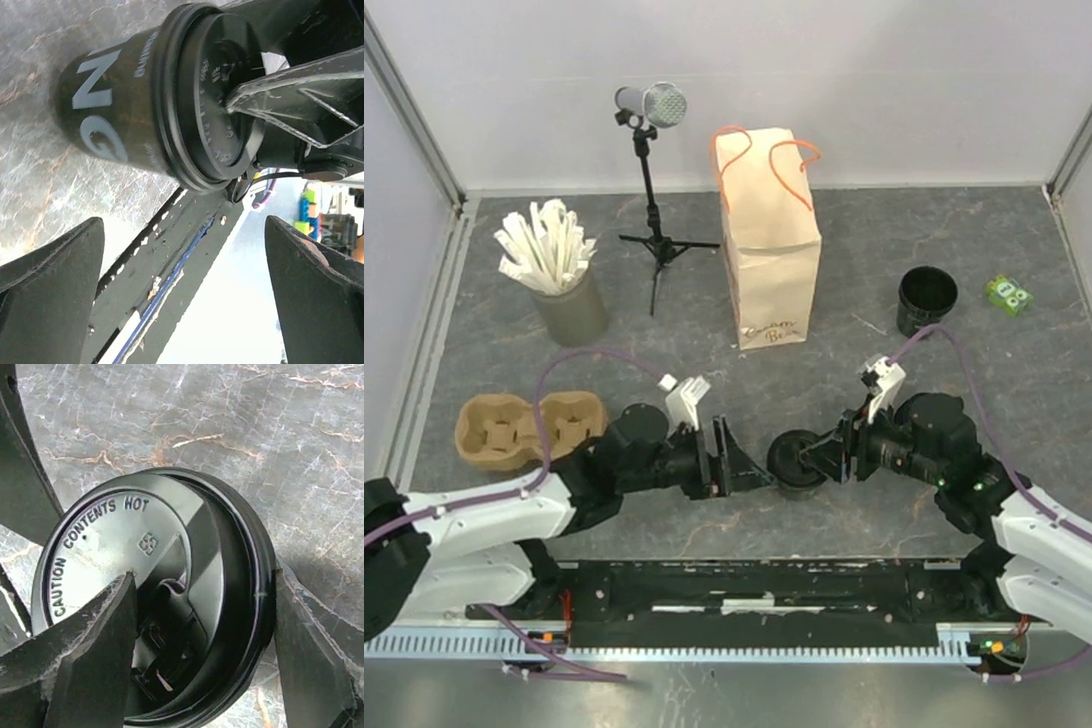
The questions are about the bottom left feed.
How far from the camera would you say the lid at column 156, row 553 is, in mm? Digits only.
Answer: 153
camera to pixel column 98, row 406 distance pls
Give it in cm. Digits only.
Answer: 33.2
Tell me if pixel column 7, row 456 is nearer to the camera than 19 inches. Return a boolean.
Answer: true
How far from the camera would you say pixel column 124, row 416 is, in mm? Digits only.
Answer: 317
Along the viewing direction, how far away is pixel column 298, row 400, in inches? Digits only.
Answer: 9.8
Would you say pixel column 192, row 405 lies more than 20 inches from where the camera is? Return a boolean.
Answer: false
